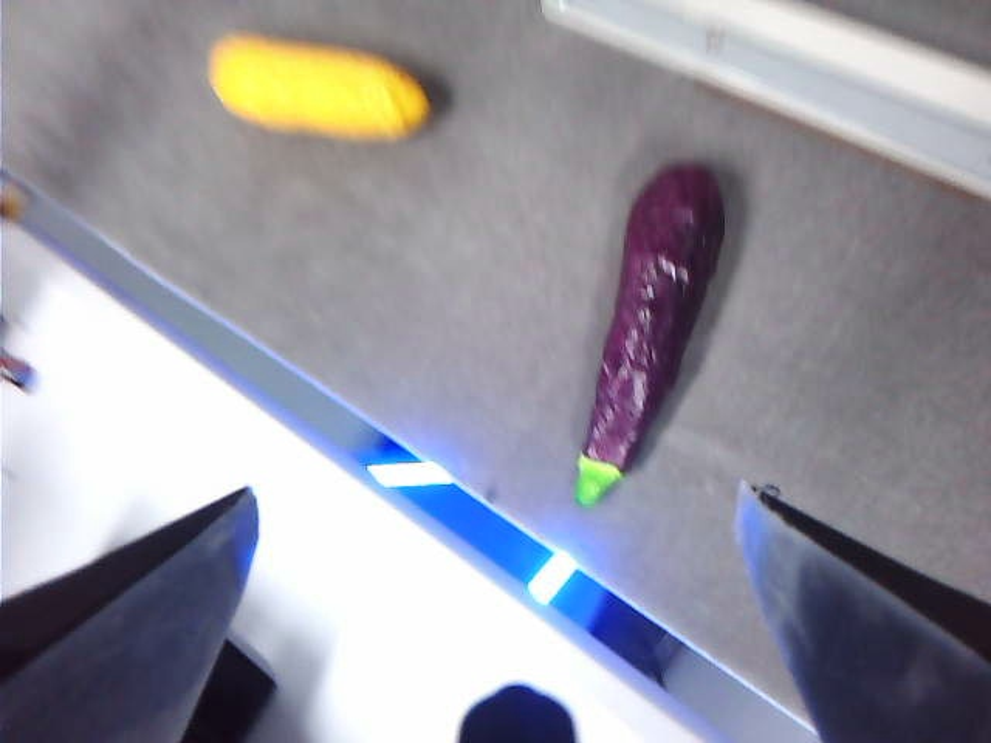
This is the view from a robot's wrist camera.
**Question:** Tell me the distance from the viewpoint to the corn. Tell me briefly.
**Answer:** 36.5 cm, roughly.

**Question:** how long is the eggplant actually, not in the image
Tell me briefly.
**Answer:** Probably 14.5 cm.

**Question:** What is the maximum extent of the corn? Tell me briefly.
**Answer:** My estimate is 12.9 cm.

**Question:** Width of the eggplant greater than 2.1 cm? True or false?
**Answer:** True

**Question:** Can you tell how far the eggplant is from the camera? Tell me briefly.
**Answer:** Depth: 31.2 cm.

